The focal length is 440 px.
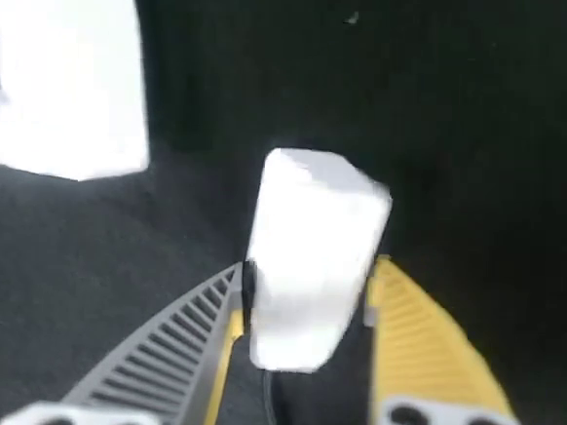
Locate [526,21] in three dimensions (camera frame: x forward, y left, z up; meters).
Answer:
(0.099, -0.054, 0.043)

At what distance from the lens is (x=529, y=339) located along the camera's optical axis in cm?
12.5

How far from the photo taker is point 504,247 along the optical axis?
117 millimetres

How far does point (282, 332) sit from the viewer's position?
0.391 feet

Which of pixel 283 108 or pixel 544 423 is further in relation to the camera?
pixel 544 423

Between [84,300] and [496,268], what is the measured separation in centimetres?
11.5

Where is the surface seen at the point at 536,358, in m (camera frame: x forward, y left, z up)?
(0.127, -0.072, -0.042)

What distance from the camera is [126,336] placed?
130mm

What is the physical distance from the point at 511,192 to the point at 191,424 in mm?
92

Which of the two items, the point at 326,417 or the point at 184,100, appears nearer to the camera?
the point at 184,100

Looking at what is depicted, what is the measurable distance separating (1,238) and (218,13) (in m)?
0.085

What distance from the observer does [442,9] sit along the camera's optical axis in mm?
99

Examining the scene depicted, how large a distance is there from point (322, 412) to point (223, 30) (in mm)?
113

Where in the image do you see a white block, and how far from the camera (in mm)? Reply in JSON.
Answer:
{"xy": [316, 257], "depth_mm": 108}

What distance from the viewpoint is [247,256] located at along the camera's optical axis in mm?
120

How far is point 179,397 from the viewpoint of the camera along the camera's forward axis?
0.082 meters

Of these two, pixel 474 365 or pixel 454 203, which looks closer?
pixel 474 365

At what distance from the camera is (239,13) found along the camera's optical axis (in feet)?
0.332
